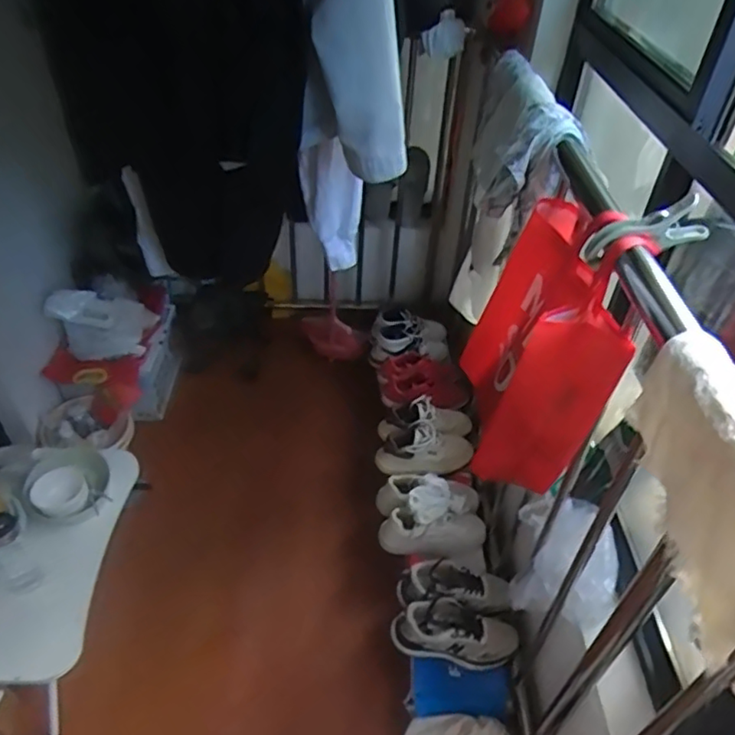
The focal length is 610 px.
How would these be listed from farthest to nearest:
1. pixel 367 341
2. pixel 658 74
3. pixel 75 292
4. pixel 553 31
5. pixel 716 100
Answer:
pixel 367 341 → pixel 75 292 → pixel 553 31 → pixel 658 74 → pixel 716 100

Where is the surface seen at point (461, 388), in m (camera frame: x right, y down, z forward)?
(0.305, 0.068, 1.966)

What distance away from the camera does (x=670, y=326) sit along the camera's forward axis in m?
0.71

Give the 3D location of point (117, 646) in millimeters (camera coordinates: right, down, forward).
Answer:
(-672, 751, 1629)

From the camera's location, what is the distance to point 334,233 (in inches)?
44.84

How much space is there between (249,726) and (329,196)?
122.9 centimetres

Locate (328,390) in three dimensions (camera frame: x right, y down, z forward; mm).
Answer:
(-138, 82, 2114)

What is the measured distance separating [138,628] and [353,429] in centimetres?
91.8

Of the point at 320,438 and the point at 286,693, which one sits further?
the point at 320,438

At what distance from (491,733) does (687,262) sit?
1.08m

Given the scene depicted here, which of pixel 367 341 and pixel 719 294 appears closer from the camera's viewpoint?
pixel 719 294

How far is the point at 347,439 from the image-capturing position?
85.37 inches

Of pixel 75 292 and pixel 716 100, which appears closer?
pixel 716 100

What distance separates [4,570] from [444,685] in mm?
990

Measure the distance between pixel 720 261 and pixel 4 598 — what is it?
5.449 ft

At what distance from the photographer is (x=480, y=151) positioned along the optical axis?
138.7 centimetres

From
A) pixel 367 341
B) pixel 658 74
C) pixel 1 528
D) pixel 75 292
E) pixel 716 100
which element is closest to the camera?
pixel 716 100

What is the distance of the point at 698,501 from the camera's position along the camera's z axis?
0.61 meters

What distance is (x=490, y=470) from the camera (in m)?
1.06

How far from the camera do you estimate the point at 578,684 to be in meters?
0.98

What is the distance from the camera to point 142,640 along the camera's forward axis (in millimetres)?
1642

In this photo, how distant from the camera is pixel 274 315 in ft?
7.33

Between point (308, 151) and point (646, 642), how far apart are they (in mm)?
1034
